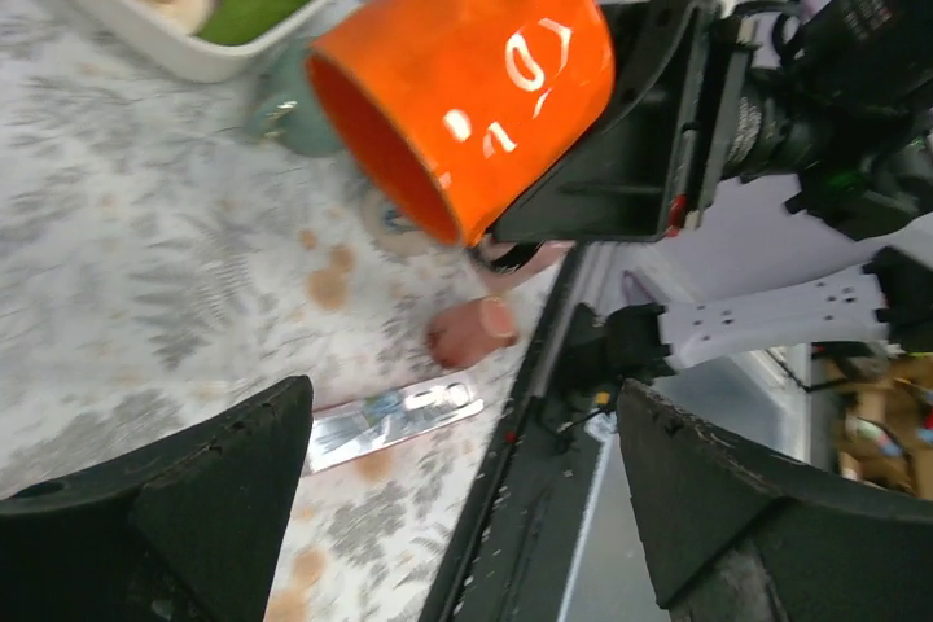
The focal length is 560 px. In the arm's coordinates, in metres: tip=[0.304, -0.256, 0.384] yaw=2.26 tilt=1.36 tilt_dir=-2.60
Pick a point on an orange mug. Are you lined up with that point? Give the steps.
Orange mug: at (463, 84)
Spot straight below the gripper: (197, 510)
Offset right in the image ≈ -0.007 m (as if seen from straight overhead; perspective puts the point's pixel right of the landing spot)
Offset up in the image ≈ 0.095 m
Image right, in the arm's axes = (cos(yaw), sin(yaw)) = (cos(2.26), sin(2.26)) = (-0.636, 0.772)
Image up, in the arm's axes = (-sin(yaw), cos(yaw)) = (-0.772, -0.636)
Move = offset right × image right + offset up × image up = -0.007 × (-0.636, 0.772) + 0.095 × (-0.772, -0.636) = (-0.069, -0.066) m
Goal = tip + move = (0.304, -0.256) + (-0.069, -0.066) = (0.235, -0.322) m
Length of the move = √((-0.069)² + (-0.066)²) = 0.095 m
Lined up (within 0.02 m)? 0.095 ≥ 0.02, so no
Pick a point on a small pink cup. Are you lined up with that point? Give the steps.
Small pink cup: at (474, 329)
Spot straight below the gripper: (197, 510)
Offset right in the image ≈ 0.213 m
Offset up in the image ≈ 0.180 m
Image right, in the arm's axes = (cos(yaw), sin(yaw)) = (cos(2.26), sin(2.26)) = (-0.636, 0.772)
Image up, in the arm's axes = (-sin(yaw), cos(yaw)) = (-0.772, -0.636)
Move = offset right × image right + offset up × image up = 0.213 × (-0.636, 0.772) + 0.180 × (-0.772, -0.636) = (-0.274, 0.050) m
Goal = tip + move = (0.304, -0.256) + (-0.274, 0.050) = (0.030, -0.206) m
Length of the move = √((-0.274)² + 0.050²) = 0.279 m
Lined up (within 0.02 m)? 0.279 ≥ 0.02, so no
